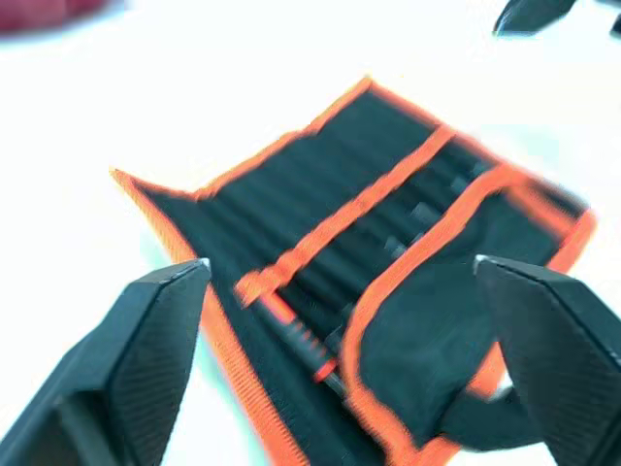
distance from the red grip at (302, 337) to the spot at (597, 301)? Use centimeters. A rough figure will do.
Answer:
~12 centimeters
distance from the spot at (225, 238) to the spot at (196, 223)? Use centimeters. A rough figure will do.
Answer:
~2 centimeters
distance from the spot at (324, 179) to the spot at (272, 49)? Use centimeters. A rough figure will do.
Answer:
~16 centimeters
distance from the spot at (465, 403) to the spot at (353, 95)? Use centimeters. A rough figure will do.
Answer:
~21 centimeters
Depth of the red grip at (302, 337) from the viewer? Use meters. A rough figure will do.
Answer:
~0.17 meters
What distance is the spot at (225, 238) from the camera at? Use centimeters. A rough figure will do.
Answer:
~20 centimeters
